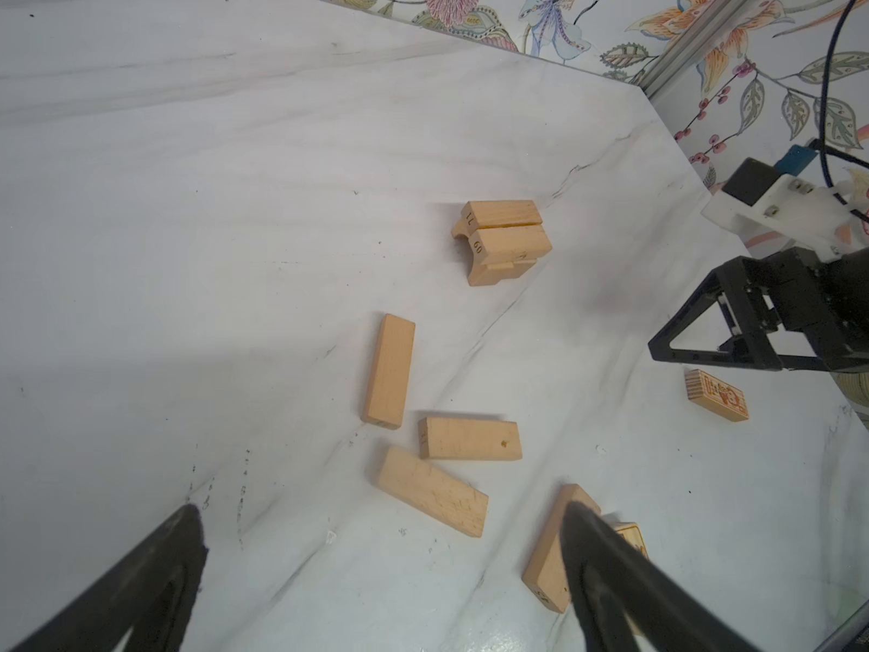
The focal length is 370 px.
The left/right displacement of the plain wood block at column 390, row 370 relative to the tool tip is 0.8 centimeters right.
Relative to the jaws, the side-to-side position of the tan wood block at column 709, row 392 is 32.8 centimeters right.
Ignoring sideways offset, the tan wood block at column 709, row 392 is ahead of the fingertips along the gripper's pointing direction by 22.8 centimeters.
The along-axis distance from the fingertips to the plain wood block at column 390, row 370 works out to 15.5 centimeters.
